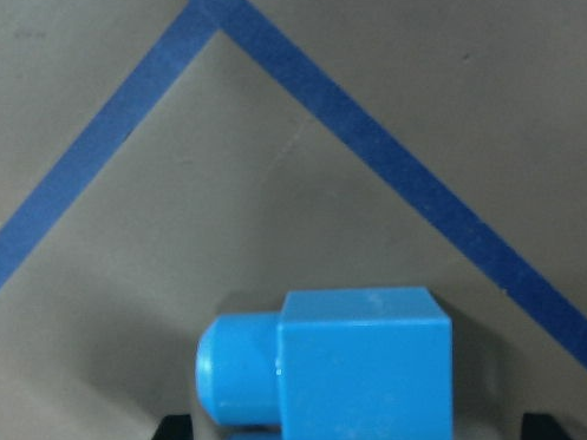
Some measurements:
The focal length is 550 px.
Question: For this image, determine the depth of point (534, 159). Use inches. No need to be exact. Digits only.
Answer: 6

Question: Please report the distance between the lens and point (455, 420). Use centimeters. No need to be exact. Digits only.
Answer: 15

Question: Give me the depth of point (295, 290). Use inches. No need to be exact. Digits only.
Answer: 6

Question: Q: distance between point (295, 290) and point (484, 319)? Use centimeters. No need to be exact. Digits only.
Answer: 5

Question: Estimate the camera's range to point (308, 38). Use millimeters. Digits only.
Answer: 143

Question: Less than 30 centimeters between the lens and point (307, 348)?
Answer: Yes.

